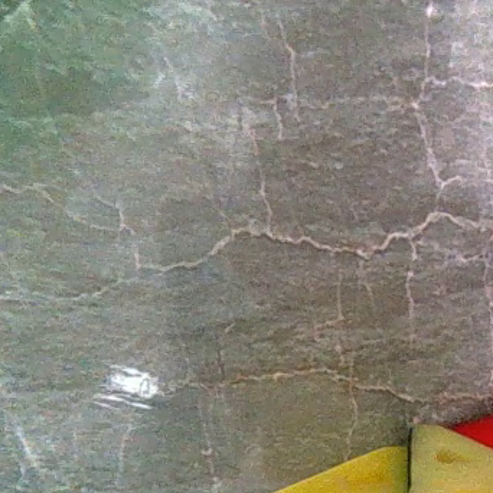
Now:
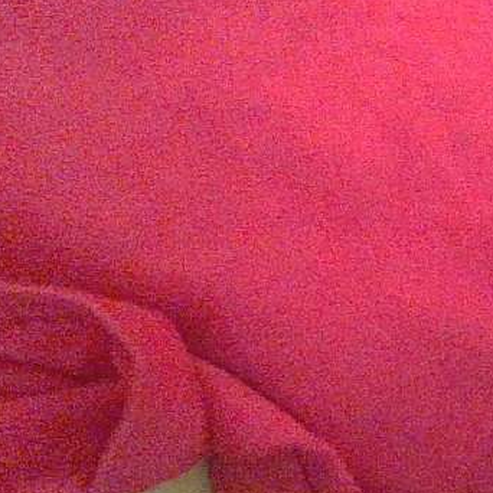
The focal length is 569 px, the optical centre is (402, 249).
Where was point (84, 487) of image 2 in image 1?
on the gripper
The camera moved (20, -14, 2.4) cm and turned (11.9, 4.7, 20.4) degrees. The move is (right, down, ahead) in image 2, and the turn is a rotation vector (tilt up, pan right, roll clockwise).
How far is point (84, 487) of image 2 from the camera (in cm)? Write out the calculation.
Same point in image 1: it moves with the camera, so can't triangulate
Depth ≈ 7.6 cm
